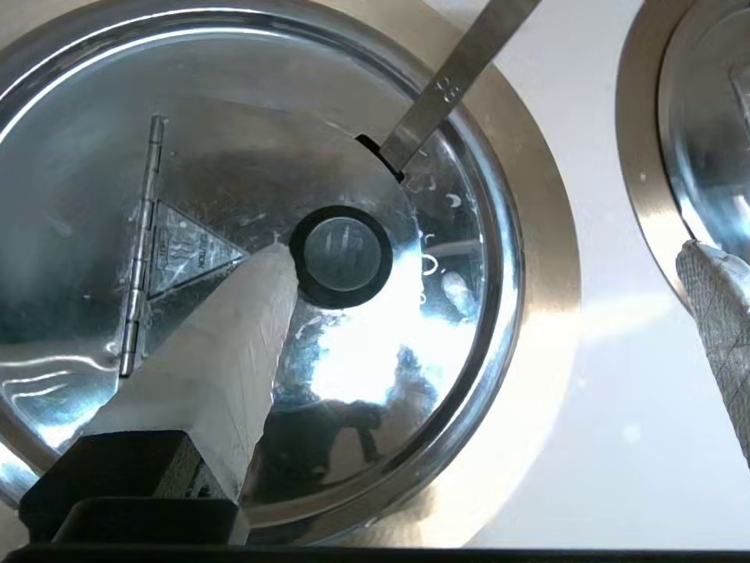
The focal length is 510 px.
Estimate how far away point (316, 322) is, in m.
0.231
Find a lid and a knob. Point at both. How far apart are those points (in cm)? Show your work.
Lid: at (60, 195), depth: about 20.7 cm
Knob: at (341, 256), depth: about 21.7 cm
Gap in the image plane: about 11.7 cm
Depth gap = 21.7 - 20.7 = 1.0 cm
Straight-line distance = sqrt(gap in the image plane^2 + depth gap^2) = sqrt(11.7^2 + 1.0^2) = 11.7 cm
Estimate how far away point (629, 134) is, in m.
0.304
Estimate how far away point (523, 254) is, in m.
0.266
